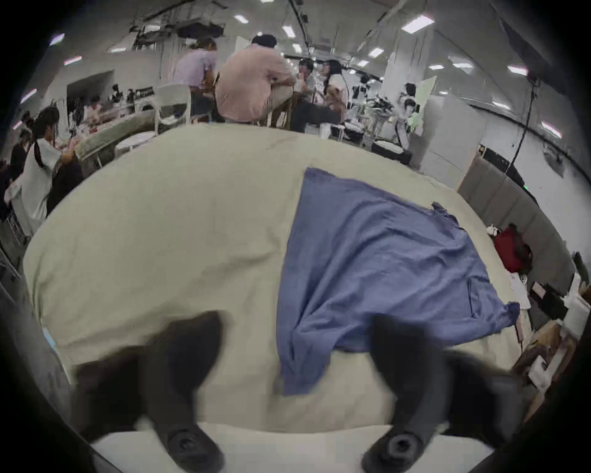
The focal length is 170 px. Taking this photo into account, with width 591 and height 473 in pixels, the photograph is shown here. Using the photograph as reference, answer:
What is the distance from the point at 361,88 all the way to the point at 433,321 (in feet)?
12.511

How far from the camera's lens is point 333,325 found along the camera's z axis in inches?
7.55

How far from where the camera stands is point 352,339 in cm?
18.6

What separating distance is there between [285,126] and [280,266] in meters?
2.044

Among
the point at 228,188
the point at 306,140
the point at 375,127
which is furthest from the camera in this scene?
the point at 375,127

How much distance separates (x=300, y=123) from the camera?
1.734 meters

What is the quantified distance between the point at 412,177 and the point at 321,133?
5.096 feet

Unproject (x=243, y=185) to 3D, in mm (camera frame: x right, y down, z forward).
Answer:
(-117, -115, 368)

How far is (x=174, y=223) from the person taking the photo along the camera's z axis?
0.253 meters

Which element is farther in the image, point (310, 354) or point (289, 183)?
point (289, 183)

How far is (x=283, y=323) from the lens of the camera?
18.3cm

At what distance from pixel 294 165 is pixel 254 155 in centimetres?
13.6

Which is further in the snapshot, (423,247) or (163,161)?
(163,161)

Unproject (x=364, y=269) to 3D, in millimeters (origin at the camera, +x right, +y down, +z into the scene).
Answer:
(108, 51, 260)

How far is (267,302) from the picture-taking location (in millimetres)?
198

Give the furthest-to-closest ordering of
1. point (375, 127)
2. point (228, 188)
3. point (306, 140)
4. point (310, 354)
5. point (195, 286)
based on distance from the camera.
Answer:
1. point (375, 127)
2. point (306, 140)
3. point (228, 188)
4. point (195, 286)
5. point (310, 354)

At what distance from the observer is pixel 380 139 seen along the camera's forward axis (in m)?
2.562

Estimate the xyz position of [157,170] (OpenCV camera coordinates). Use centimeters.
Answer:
(-39.6, -19.0, 37.4)

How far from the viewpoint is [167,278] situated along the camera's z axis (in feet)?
0.603

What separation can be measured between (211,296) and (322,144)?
78.6 cm

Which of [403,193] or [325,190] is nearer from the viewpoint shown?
[325,190]

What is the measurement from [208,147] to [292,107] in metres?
1.611

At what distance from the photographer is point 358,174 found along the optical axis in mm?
548
